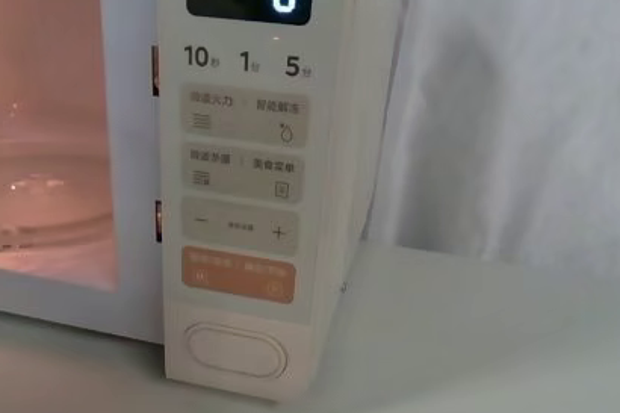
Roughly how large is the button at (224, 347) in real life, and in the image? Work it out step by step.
Actual size ~ 5.5 cm
Opposite edges: (186, 340), (286, 360)
Apparent size = sqrt((286 - 186)**2 + (360 - 340)**2) = 102 px
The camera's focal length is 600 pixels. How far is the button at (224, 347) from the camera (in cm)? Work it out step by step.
Depth = focal length * actual size / apparent size = 600 * 5.5 / 102 = 32.4 cm
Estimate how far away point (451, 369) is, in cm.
39.0
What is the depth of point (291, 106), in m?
0.26
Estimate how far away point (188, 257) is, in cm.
30.0
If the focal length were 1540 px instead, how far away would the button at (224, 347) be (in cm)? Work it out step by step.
Depth = focal length * actual size / apparent size = 1540 * 5.5 / 102 = 83.0 cm
